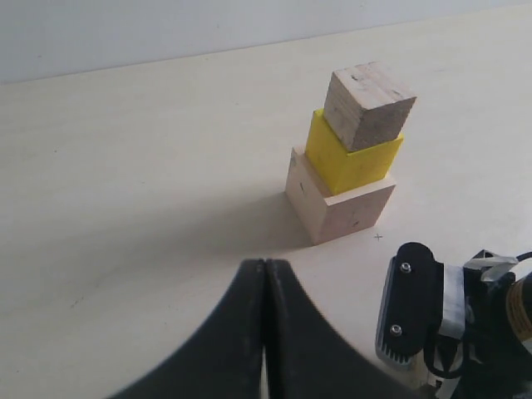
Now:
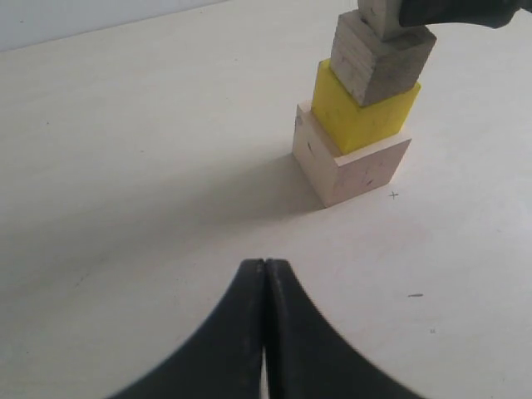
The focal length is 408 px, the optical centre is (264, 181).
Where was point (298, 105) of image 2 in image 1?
[293, 148]
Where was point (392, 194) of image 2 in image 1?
[377, 236]
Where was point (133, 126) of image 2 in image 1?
[136, 160]
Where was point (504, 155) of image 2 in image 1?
[481, 205]
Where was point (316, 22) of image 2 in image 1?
[311, 75]
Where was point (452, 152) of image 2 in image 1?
[433, 200]
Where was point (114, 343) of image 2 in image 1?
[103, 367]
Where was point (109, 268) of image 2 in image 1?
[103, 294]
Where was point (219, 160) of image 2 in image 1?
[215, 195]
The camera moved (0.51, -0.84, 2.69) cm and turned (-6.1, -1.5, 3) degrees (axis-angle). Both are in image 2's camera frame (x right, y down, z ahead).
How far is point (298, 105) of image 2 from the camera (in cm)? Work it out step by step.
In image 1: (293, 148)
Lens distortion: small
Without the rotation = (293, 148) rotated by (6.1, 1.5, -3) degrees = (301, 102)
Shift in x = 301 - 298 = 3 px, too small to triangulate
Depth by eye ~ 39.5 cm
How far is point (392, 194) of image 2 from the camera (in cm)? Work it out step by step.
In image 1: (377, 236)
Lens distortion: small
Without the rotation = (377, 236) rotated by (6.1, 1.5, -3) degrees = (389, 186)
Shift in y = 186 - 194 = -8 px, too small to triangulate
Depth by eye ~ 43.4 cm
